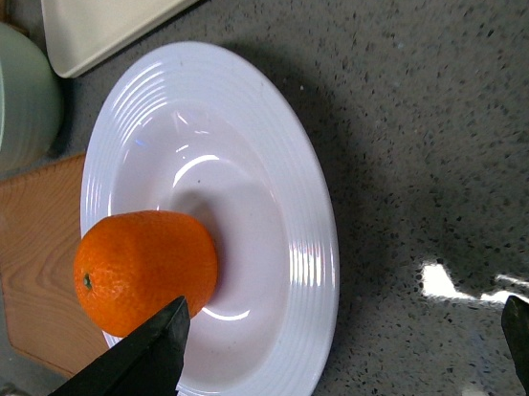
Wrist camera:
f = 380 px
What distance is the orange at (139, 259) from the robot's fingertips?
My estimate: 12.5 centimeters.
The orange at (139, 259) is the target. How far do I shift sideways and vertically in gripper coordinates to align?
It's 9.1 centimeters to the left and 4.0 centimeters down.
